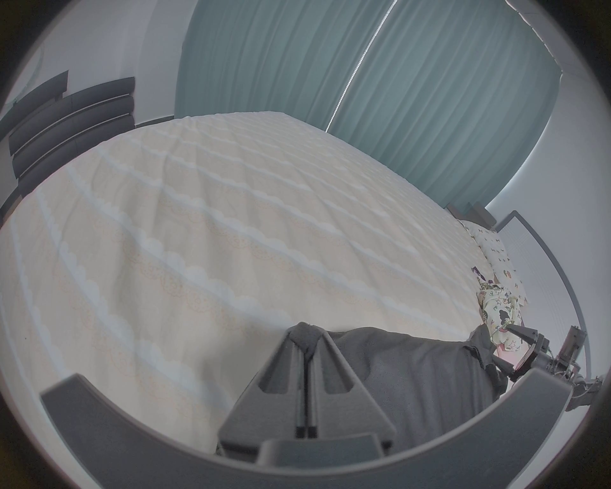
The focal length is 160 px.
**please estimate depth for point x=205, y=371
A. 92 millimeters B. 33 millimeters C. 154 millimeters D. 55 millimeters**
A

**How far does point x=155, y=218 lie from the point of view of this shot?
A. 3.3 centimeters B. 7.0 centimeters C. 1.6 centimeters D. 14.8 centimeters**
D

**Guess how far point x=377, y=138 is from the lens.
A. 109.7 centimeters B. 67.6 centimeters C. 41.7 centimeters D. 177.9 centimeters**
A

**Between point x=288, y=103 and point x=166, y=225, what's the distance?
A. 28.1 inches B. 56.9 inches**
B

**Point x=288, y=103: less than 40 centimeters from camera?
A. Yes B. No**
B

